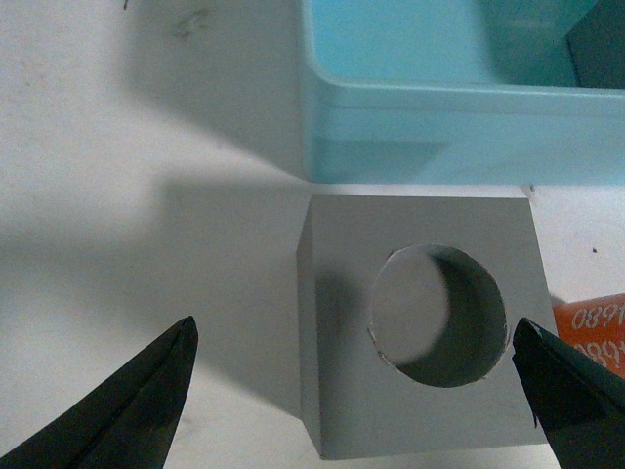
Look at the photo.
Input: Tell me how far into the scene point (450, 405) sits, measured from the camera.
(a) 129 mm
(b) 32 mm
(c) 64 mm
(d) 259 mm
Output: a
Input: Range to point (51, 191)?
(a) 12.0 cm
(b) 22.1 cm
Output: b
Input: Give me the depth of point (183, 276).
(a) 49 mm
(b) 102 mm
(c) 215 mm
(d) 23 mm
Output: c
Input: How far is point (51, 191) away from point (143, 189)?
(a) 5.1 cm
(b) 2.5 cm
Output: a
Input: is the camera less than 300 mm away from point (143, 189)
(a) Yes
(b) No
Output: a
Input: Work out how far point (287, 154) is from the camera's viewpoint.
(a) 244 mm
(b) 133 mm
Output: a
